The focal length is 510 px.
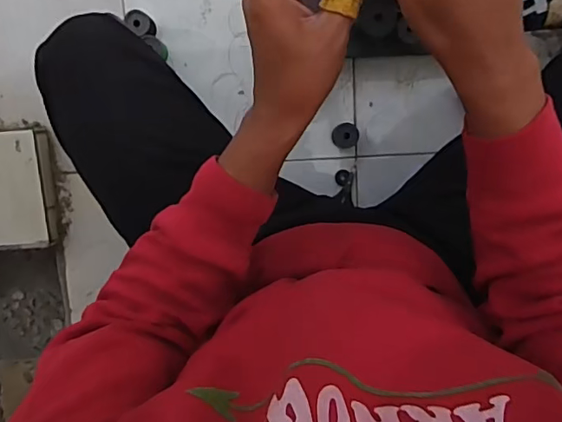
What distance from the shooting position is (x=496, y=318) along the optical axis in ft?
1.496

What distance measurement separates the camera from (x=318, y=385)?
0.997ft

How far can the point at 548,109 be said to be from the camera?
37.8cm

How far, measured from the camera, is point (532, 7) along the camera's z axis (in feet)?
1.720

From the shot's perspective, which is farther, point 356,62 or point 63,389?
point 356,62

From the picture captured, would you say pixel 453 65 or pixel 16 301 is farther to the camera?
pixel 16 301

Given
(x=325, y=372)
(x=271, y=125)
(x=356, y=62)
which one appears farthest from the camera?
(x=356, y=62)

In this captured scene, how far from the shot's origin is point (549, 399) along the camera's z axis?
305mm

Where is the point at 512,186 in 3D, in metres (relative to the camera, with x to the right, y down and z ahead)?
(0.179, -0.019, 0.393)

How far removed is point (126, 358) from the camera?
1.313 ft

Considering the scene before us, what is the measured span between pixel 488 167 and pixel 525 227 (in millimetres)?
55

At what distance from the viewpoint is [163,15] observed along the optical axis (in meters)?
0.908

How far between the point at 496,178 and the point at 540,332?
0.458 feet

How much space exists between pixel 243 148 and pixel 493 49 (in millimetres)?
199

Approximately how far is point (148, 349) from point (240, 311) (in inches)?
3.26

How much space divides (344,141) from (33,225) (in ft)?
1.902

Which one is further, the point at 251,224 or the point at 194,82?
the point at 194,82

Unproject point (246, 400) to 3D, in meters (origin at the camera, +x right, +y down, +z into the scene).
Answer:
(-0.022, 0.124, 0.334)

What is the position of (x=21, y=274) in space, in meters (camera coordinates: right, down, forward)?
(-0.584, 0.143, 1.148)

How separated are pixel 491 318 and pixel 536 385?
0.484 feet

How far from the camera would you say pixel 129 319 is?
0.430 metres

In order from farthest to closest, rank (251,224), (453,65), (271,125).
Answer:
(251,224) → (271,125) → (453,65)

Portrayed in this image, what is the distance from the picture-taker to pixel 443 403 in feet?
1.089
